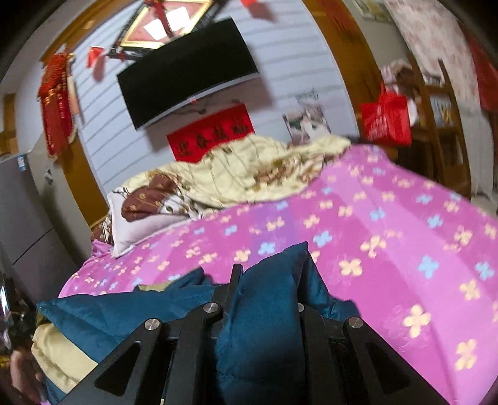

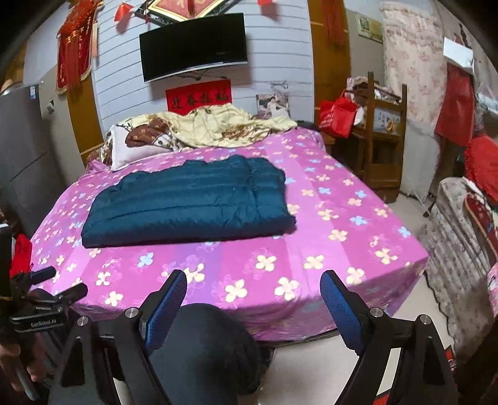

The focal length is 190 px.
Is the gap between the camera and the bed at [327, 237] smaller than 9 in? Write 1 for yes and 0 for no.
0
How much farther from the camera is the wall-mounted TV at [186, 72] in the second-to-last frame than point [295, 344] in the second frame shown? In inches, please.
5.7 in.
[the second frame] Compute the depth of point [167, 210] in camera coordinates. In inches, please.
14.9 in.
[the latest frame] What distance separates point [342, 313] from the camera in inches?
3.0 in.
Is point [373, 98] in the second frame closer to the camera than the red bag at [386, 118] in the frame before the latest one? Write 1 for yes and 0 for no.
0
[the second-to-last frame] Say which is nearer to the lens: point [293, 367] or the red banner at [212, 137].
Point [293, 367].
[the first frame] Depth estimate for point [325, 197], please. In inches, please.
19.4 in.
